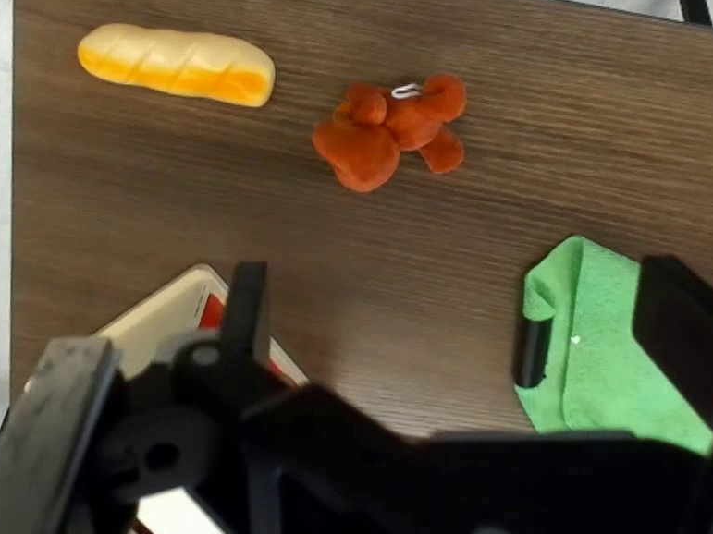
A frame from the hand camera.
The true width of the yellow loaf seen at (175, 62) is 3 centimeters.
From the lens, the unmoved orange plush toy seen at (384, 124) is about 33 centimeters away.
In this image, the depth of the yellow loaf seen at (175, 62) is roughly 34 centimeters.
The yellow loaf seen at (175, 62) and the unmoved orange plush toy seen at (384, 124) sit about 11 centimeters from each other.
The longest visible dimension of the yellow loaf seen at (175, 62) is 10 centimeters.
